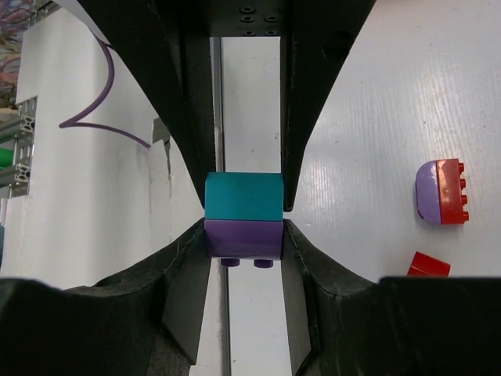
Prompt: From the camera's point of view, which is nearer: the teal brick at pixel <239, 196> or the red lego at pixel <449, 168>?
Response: teal brick

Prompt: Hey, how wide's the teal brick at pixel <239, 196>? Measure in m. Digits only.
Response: 0.02

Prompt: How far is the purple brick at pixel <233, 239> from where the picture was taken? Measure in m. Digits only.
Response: 0.12

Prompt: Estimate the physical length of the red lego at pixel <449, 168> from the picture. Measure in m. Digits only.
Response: 0.06

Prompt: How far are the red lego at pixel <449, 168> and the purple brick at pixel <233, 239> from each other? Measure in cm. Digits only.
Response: 26

